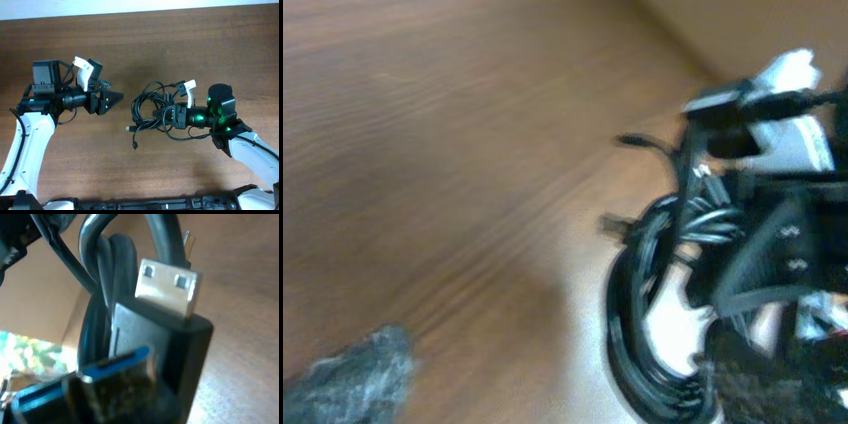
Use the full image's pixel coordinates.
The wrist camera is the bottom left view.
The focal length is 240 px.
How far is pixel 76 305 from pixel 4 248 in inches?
29.00

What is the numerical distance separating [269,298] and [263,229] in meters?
0.084

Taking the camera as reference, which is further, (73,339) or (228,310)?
(73,339)

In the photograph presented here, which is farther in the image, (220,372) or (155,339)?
(220,372)

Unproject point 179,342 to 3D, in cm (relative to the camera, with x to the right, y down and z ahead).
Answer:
(1.3, 0.8, 8.2)

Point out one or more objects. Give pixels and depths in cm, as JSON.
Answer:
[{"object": "silver USB plug", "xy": [165, 284], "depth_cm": 9.2}]

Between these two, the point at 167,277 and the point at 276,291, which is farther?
the point at 276,291

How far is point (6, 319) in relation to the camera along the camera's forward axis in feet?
2.694

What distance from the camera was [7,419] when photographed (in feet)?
1.192

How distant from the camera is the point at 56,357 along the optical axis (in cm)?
253.9

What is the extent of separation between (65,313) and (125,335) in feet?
2.772

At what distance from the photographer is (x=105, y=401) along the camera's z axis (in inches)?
2.47

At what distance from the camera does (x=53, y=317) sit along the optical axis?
883mm

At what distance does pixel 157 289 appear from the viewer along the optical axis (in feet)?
0.308

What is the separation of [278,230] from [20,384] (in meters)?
2.471

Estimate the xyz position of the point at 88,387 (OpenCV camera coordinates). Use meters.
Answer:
(-0.013, 0.018, 0.062)

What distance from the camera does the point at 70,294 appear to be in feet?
2.878

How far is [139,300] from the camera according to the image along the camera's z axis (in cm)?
9.7
